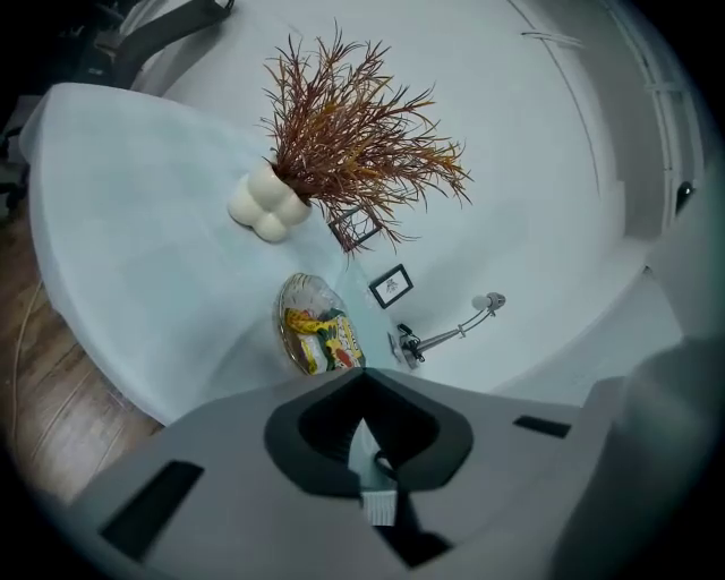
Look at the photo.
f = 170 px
Compute the depth of the surface at (275, 338) in camera coordinates. Reply in plain English. The depth is 166 mm.
camera to the surface at (483, 278) distance pls
Reply in plain English. Somewhere near 671 mm.
The surface at (355, 373): more than 120 mm from the lens or not? Yes or no? no
Which is farther out, the surface at (309, 304) or the surface at (253, 188)? Reply in plain English. It would be the surface at (309, 304).
Distance, the surface at (483, 278) to the surface at (308, 272)? Reply in plain English. Just about 730 mm.
How far is the surface at (280, 182) located from the surface at (275, 338)? Reply in plain English. I get 167 mm.
Depth of the surface at (308, 272) from the viewer? Reply in plain English. Somewhere near 292 mm.
Depth to the surface at (280, 182), please. Reply in plain English. The camera is 158 mm from the surface at (280, 182).
